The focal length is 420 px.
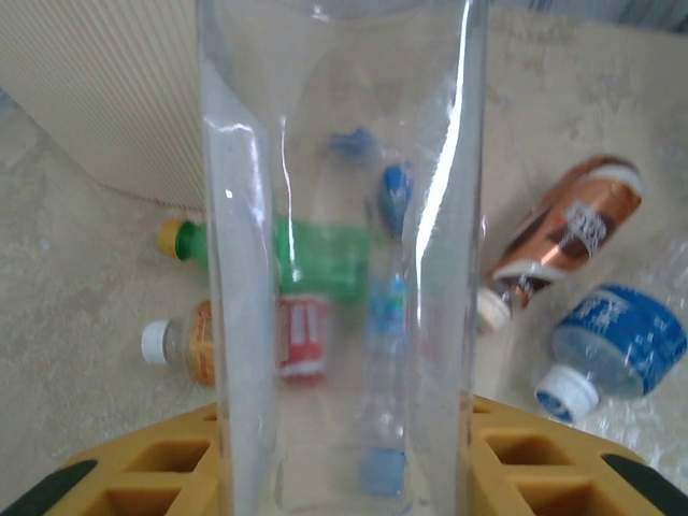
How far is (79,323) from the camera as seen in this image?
331mm

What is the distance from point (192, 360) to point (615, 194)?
32.0 cm

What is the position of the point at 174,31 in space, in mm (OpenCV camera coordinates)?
(-90, -122, 226)

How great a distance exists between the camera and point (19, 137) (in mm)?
435

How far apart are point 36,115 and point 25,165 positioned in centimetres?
12.9

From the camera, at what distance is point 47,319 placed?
0.333m

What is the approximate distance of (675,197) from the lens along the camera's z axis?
1.226 feet

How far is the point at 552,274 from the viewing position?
0.302m

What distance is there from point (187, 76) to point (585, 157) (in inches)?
14.16

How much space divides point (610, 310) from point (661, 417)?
0.311ft

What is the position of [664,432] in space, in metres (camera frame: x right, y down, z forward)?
(0.219, 0.120, 0.280)

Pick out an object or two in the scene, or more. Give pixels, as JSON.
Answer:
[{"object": "clear bottle", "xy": [344, 215]}]

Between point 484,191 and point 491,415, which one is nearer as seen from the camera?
point 491,415

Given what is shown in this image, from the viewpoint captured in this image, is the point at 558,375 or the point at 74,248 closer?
the point at 558,375

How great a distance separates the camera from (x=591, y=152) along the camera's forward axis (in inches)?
15.82

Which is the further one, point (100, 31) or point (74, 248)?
point (74, 248)

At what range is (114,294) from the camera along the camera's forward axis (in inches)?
13.48

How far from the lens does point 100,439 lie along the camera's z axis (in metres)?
0.288
